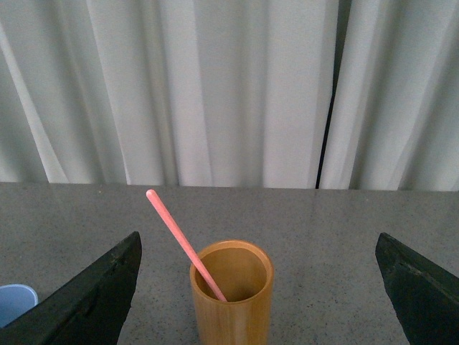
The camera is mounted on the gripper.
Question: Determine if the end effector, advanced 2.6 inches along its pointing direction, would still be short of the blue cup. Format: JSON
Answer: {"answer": true}

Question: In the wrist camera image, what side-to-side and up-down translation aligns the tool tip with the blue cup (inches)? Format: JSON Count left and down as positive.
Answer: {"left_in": 9.0, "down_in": 7.4}

